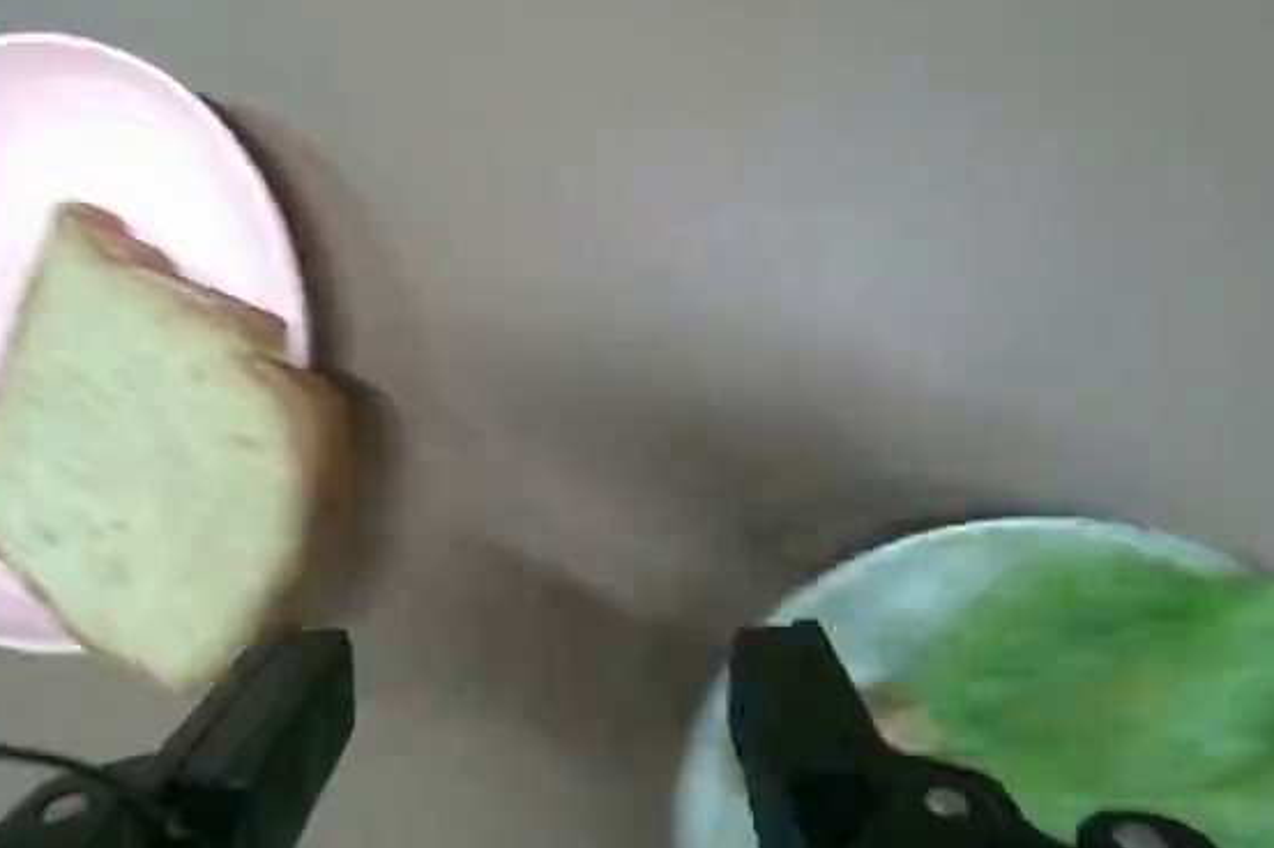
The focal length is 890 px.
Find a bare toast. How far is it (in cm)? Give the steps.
Position in the image: (132, 445)
Edges: (53, 614), (244, 304)
Size in pixels = √((244 - 53)² + (614 - 304)²) = 364 px
Physical size ≈ 11.2 cm
Depth = focal length × physical size / size in pixels = 890 × 11.2 / 364 = 27.4 cm
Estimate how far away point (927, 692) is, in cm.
23.6
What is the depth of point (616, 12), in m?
0.269
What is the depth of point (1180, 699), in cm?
20.7
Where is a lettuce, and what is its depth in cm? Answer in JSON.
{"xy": [1116, 657], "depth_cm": 21.8}
